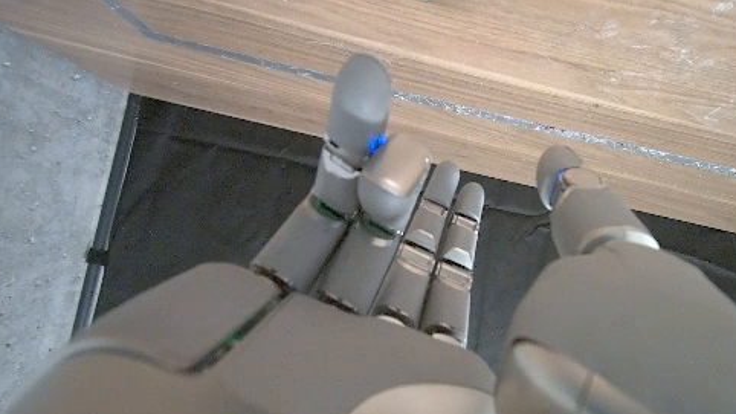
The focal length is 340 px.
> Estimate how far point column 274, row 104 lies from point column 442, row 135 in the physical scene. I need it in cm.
23.5
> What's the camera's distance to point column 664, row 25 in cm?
17.6
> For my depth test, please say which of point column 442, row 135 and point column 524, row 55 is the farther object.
point column 442, row 135
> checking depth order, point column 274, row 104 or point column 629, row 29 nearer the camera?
point column 629, row 29
